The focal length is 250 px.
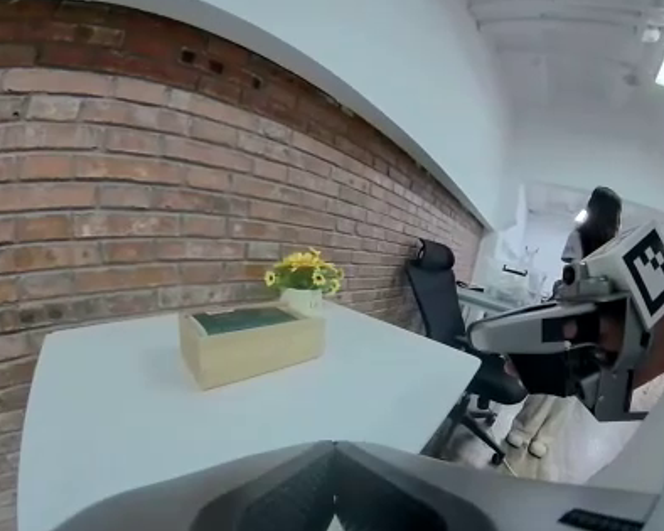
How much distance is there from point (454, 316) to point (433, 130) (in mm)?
1008

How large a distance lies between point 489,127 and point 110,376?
8.823 feet

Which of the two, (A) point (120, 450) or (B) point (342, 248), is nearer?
(A) point (120, 450)

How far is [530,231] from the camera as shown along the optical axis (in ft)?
10.438

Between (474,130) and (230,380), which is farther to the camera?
(474,130)

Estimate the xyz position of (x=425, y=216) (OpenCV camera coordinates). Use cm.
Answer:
(57.0, -31.3, 153.5)

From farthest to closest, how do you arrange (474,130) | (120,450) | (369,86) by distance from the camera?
(474,130), (369,86), (120,450)

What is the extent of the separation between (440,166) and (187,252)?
121.9 centimetres

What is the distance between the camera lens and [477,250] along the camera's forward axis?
2.824 m

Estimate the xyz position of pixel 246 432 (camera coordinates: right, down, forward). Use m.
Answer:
(-0.101, 0.189, 0.244)

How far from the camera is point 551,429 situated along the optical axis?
41.40 inches

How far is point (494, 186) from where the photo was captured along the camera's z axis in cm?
235.0

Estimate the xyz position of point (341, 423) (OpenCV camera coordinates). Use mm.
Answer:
(12, 200, 282)

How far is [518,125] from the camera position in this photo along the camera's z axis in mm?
2641

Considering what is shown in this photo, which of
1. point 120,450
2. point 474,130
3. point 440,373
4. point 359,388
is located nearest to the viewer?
point 120,450

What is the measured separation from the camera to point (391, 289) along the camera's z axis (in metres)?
1.379

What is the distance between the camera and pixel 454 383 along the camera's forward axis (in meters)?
0.416

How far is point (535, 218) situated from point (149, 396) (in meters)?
4.322

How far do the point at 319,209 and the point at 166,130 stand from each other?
518 mm

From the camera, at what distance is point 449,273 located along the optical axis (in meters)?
1.539

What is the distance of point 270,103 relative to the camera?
0.683 m

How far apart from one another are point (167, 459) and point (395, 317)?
141.7 cm

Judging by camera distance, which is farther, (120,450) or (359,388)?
(359,388)
